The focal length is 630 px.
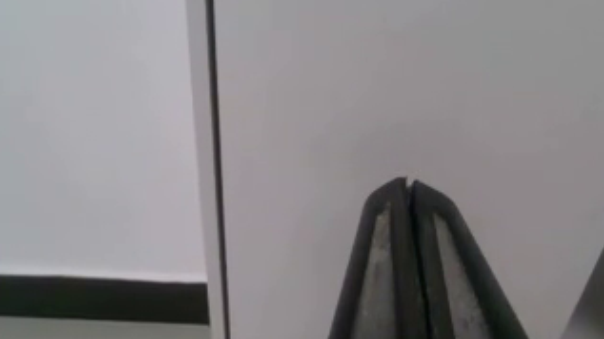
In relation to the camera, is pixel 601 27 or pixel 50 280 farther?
pixel 50 280

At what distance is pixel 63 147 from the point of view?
2.316 ft

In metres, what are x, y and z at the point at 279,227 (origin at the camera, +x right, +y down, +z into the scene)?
(-0.013, 0.035, 0.370)

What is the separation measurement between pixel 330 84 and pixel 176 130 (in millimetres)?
401

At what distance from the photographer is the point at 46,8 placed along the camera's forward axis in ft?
2.038

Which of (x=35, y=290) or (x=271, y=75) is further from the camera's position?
(x=35, y=290)

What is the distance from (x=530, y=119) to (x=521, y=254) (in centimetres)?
10.1

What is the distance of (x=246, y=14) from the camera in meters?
0.296

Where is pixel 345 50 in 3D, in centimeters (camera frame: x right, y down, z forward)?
(2.2, -5.7, 30.6)

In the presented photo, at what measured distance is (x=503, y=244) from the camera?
0.381 meters

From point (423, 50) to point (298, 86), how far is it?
0.212ft

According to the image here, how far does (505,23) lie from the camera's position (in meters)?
0.299

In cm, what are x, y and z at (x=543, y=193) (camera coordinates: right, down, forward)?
(14.3, 1.4, 35.8)

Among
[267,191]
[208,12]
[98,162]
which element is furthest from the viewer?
[98,162]

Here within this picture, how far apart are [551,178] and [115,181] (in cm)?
51.9

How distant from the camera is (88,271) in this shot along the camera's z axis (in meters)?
0.806

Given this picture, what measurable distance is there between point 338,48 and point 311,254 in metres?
0.135

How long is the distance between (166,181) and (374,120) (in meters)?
0.444

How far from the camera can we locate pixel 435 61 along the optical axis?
1.016 ft

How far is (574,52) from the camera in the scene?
30.8 centimetres

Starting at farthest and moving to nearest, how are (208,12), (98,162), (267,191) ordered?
(98,162) > (267,191) > (208,12)

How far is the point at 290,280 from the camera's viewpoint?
1.296 feet

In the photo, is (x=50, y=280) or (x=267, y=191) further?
(x=50, y=280)
